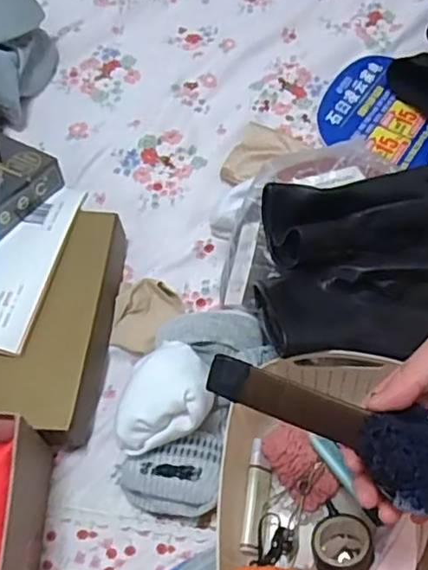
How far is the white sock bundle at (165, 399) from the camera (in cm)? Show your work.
Opposite edges: (165, 342), (165, 445)
True size ≈ 7.9 cm
Size in pixels = 445 − 342 = 103 px
Focal length ≈ 620 px
Depth = focal length × true size ÷ size in pixels = 620 × 7.9 ÷ 103 = 47.6 cm
